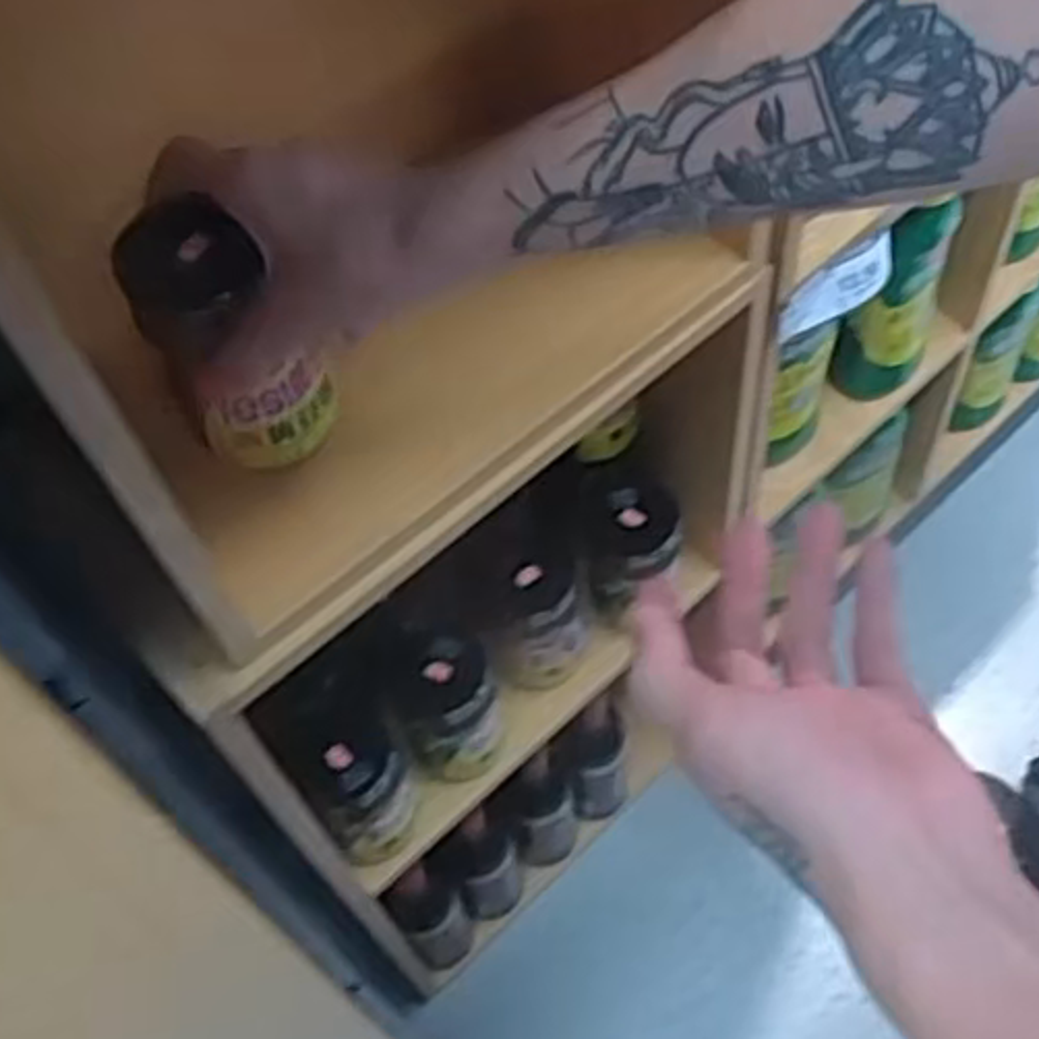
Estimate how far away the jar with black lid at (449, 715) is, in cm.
86.7
